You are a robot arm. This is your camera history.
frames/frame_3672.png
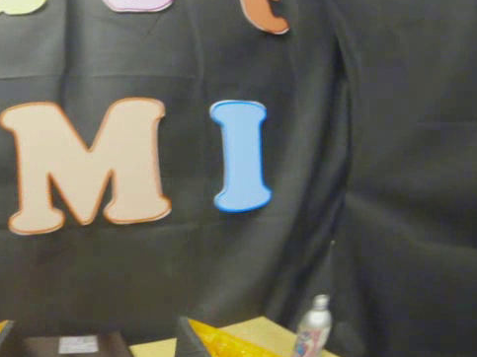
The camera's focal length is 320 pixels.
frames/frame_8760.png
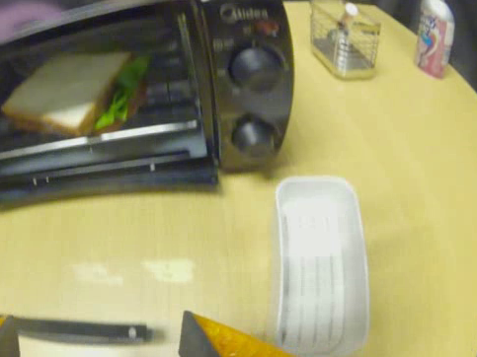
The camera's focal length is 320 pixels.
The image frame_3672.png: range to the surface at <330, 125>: 103.8 cm.
